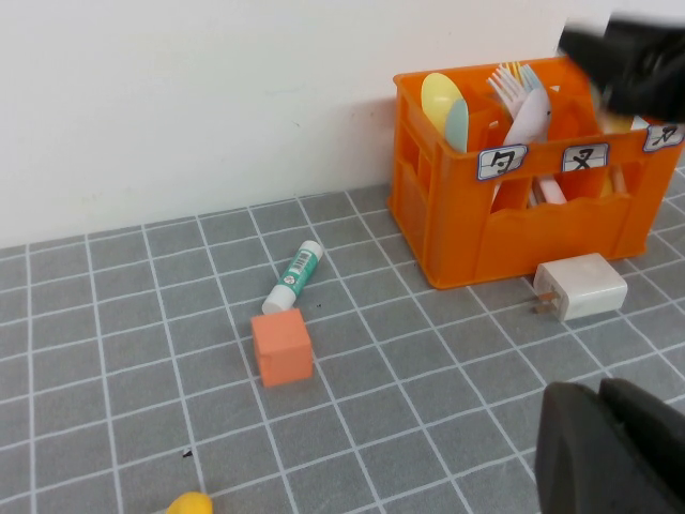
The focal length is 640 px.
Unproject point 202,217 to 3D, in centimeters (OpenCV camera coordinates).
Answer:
(-13.2, -4.7, 62.7)

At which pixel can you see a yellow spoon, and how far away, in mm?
(439, 99), 507 mm

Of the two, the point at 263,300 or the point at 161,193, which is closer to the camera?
the point at 263,300

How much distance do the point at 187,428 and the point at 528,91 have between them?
36.6 centimetres

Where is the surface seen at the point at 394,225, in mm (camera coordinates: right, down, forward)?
(53, -39, 620)

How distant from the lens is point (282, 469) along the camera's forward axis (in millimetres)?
417

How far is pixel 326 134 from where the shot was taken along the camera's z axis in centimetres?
62.6

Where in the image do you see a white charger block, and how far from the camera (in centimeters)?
[577, 287], 51.1 centimeters

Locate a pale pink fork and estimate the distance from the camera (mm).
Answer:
[523, 103], 513 mm

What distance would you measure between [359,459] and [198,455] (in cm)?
10.5

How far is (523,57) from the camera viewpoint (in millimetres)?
639

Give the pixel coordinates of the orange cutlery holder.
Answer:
(471, 230)

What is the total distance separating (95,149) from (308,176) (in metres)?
0.199

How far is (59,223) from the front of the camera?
1.954ft

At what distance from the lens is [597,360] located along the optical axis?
1.606ft

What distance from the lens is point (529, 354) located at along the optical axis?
1.618ft

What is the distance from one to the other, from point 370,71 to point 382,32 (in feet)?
0.117

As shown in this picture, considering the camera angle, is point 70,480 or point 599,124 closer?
point 70,480

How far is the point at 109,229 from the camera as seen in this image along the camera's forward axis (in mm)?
612

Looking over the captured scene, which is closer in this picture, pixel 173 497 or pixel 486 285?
pixel 173 497

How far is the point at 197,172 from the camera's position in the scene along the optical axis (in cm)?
60.7

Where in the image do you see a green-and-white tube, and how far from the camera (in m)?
[293,276], 0.534 m

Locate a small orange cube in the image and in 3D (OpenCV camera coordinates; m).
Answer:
[283,348], at (-0.039, 0.057, 0.448)
